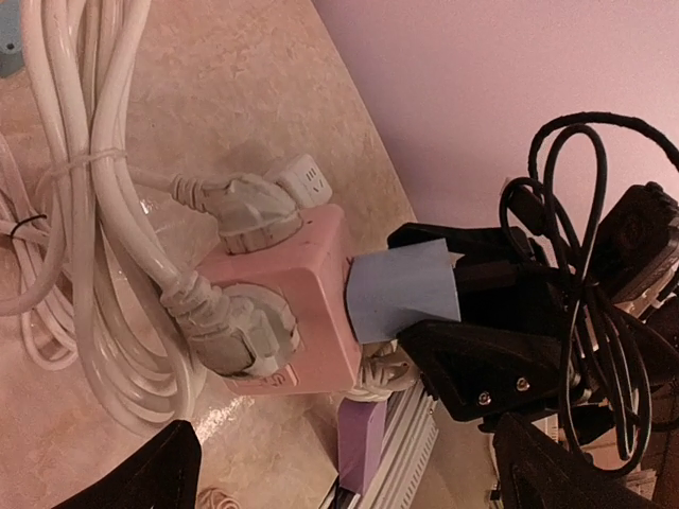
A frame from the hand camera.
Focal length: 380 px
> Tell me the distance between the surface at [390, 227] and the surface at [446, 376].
47.5 cm
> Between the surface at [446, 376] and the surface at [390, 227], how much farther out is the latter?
46.3 cm
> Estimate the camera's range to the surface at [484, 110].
64.0 cm
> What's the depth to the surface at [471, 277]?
14.6 cm
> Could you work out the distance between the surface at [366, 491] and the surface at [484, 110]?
65.5 cm
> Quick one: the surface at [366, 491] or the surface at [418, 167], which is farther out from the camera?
the surface at [418, 167]
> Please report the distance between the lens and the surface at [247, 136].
38.1 cm
